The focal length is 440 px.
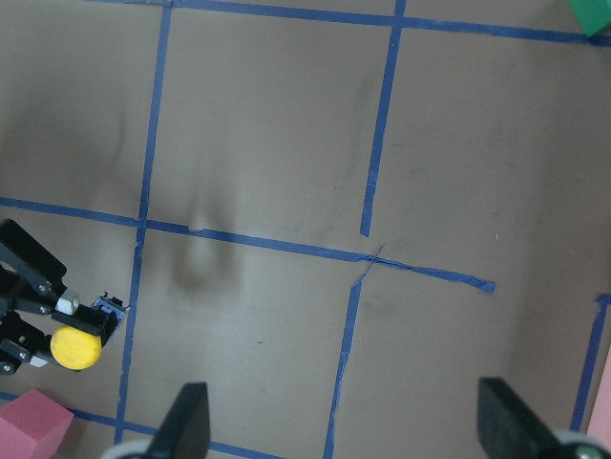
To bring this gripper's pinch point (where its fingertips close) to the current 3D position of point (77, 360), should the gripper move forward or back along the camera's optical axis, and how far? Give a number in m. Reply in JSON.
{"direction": "forward", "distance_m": 0.186}

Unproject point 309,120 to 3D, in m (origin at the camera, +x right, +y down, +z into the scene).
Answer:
(0.003, -0.113, 0.455)

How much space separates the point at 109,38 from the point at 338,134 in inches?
10.70

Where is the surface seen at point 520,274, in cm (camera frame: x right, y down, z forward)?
(21.0, 4.3, 43.5)

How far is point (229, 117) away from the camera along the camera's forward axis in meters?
0.467

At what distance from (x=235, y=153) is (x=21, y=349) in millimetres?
260

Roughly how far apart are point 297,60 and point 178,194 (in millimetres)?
189

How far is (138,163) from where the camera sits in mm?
485

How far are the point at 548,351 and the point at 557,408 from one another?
5.9cm

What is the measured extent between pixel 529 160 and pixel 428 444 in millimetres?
304

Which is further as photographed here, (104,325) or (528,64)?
(528,64)

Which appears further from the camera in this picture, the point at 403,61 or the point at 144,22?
the point at 144,22

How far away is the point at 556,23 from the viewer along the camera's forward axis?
414 millimetres

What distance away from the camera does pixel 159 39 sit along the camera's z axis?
472 millimetres

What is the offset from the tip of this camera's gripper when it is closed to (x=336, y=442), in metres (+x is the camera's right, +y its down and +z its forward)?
(0.019, 0.168, 0.313)

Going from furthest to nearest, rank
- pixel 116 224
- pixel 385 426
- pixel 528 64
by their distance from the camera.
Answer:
pixel 116 224 → pixel 385 426 → pixel 528 64

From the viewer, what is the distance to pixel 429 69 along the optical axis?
1.424 feet

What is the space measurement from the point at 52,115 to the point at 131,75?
105mm

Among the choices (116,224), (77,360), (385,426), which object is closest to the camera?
(77,360)

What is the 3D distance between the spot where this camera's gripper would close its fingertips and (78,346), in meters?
0.266

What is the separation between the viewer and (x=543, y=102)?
16.56 inches

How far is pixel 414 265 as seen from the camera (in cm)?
45.0

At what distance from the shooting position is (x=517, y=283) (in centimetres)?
43.6

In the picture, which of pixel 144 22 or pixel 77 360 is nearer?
pixel 77 360

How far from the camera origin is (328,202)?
18.05 inches

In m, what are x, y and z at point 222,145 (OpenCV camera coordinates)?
(-0.089, -0.090, 0.470)

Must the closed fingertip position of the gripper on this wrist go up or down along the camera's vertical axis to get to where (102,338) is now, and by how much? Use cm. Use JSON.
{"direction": "down", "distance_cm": 2.9}
